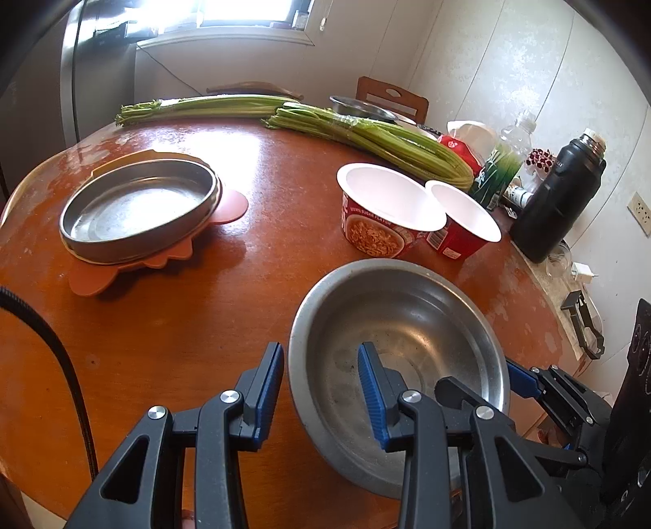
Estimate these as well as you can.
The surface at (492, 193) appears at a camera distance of 14.2 inches.
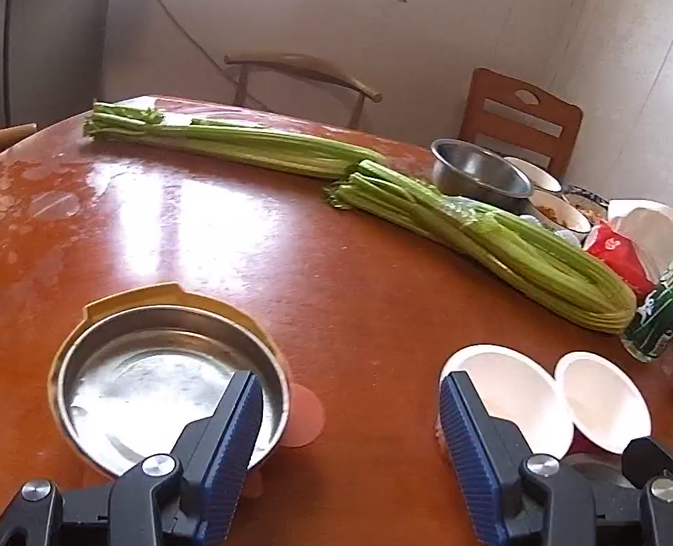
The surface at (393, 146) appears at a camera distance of 29.4 inches.
